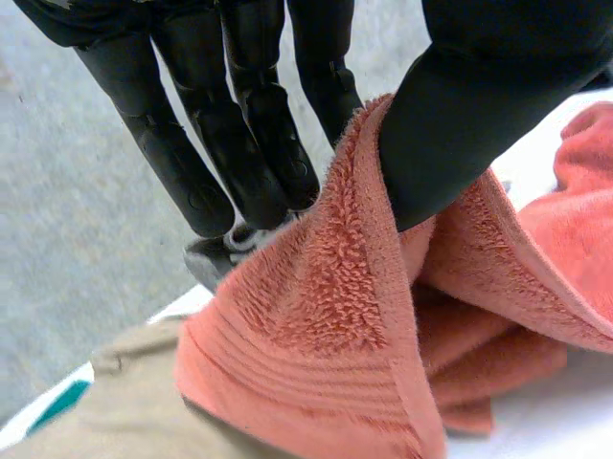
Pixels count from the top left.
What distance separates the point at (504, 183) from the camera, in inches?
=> 16
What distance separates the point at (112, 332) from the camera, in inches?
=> 23
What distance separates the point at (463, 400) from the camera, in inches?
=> 8
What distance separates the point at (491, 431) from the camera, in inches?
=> 8
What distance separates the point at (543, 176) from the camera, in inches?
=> 15
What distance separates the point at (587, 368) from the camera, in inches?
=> 8
